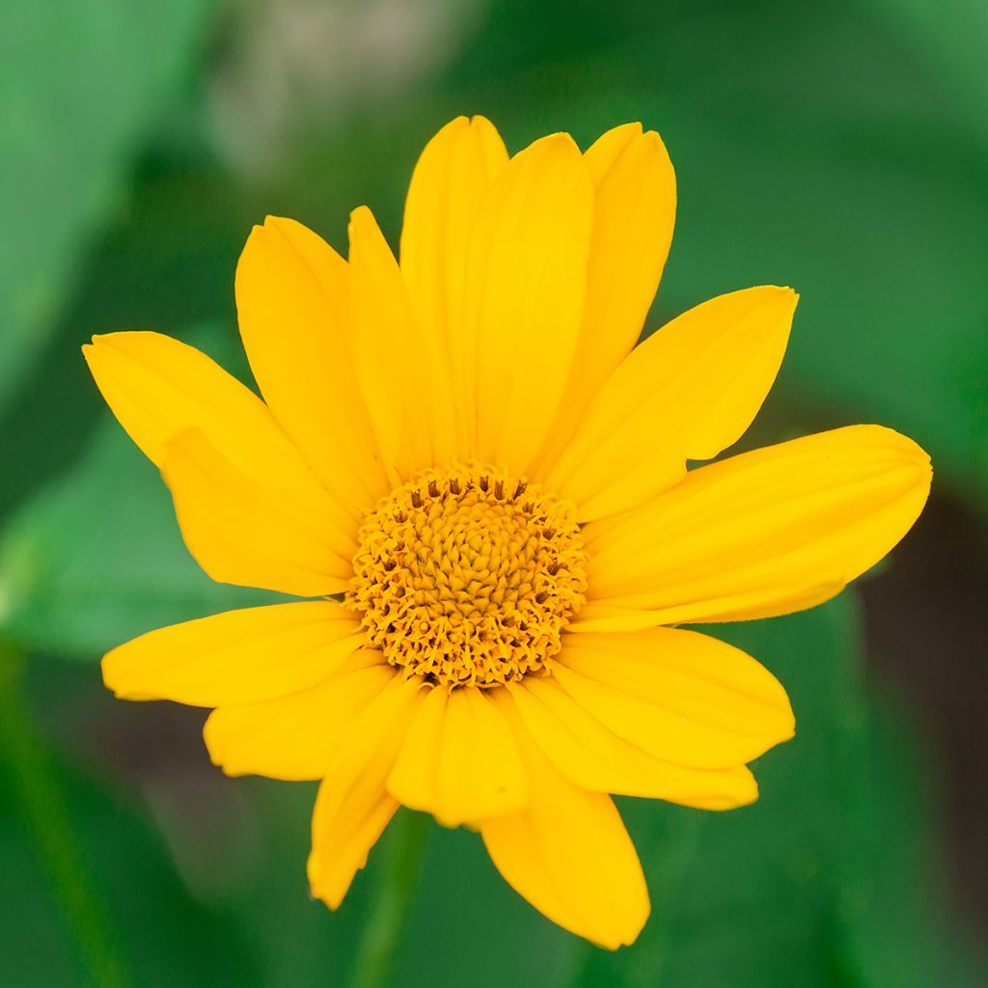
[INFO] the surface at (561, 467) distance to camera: 0.172 m
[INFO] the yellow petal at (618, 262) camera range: 0.165 m
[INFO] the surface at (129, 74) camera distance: 0.205 m
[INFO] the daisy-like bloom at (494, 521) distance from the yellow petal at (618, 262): 0.023 m
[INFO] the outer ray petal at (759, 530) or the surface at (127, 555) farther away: the surface at (127, 555)
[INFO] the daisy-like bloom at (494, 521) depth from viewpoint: 0.172 m
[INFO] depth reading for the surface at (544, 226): 0.162 m
